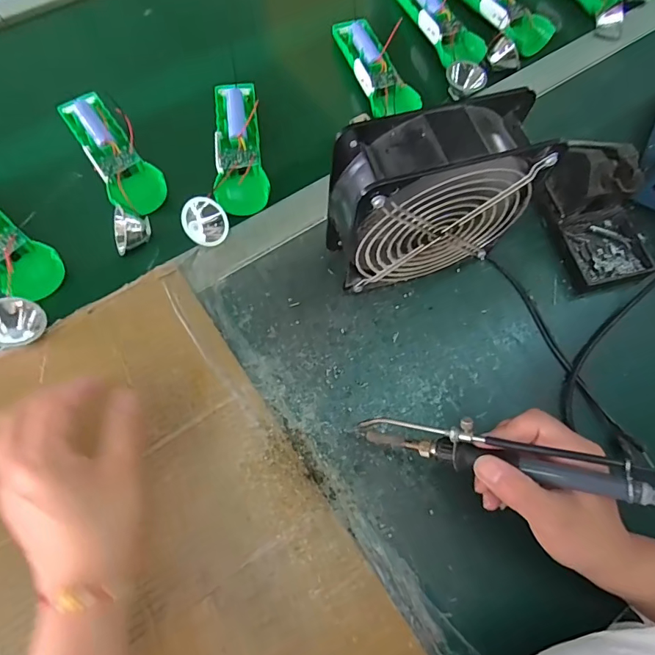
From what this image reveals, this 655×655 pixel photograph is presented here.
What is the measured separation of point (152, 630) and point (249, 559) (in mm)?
73

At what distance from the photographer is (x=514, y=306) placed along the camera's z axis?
0.390 m

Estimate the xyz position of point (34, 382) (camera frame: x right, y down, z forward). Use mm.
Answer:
(-232, 44, 342)

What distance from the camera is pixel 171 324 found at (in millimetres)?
366

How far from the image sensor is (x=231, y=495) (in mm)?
326

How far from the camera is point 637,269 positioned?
0.388 meters

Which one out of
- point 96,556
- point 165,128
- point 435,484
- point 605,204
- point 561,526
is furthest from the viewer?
point 165,128

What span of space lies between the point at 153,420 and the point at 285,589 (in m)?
0.158

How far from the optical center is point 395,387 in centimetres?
36.4

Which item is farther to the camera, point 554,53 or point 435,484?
point 554,53

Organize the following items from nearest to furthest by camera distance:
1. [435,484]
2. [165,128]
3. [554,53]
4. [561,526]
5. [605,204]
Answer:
[561,526], [435,484], [605,204], [554,53], [165,128]

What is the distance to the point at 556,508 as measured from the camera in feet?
0.845

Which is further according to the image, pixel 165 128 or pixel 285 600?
pixel 165 128

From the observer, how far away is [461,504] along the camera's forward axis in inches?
12.94

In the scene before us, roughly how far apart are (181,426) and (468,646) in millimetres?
258

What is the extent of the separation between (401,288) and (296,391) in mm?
134

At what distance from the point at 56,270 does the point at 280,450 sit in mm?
250

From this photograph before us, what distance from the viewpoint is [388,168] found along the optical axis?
0.900 ft

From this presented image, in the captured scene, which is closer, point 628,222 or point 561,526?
point 561,526

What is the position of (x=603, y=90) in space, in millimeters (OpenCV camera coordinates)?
(280, -241, 437)

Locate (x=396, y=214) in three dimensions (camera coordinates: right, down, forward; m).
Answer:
(0.045, -0.074, 0.280)

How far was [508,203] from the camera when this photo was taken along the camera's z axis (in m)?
0.312

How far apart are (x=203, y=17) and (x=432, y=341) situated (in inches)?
28.65
